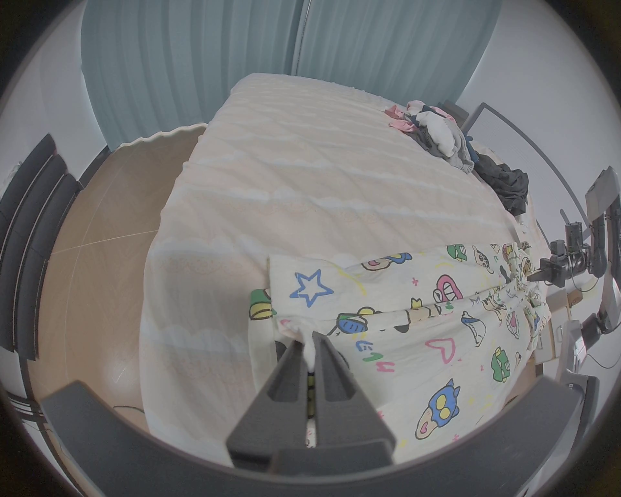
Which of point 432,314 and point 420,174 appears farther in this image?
point 420,174

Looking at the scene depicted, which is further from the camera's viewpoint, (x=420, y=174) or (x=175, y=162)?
(x=175, y=162)

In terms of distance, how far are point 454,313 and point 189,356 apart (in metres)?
0.22

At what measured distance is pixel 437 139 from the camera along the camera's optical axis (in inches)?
14.40

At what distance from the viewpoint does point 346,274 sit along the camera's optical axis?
0.418ft

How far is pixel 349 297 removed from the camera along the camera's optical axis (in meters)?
0.12

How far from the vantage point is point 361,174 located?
23.5cm

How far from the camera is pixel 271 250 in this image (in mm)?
141

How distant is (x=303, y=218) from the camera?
6.60 inches

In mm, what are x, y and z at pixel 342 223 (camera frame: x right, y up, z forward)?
(34, 26, 174)

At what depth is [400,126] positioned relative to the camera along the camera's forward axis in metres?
0.43

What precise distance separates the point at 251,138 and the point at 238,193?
0.468ft

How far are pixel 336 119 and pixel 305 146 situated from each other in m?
0.20

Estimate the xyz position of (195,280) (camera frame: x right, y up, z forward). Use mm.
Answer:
(-92, -26, 118)

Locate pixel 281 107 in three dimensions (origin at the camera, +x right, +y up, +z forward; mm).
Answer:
(-73, 356, 345)

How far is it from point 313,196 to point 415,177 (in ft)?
0.74

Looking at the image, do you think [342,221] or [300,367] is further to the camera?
[342,221]

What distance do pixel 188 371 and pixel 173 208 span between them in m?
0.16

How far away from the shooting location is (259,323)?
9.6cm

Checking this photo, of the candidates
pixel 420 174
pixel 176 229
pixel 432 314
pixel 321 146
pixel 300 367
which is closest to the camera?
pixel 300 367

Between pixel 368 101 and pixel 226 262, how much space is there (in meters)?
0.93

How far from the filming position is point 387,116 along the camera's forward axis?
1.676ft

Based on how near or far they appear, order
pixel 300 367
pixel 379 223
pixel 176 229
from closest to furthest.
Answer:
pixel 300 367 < pixel 176 229 < pixel 379 223
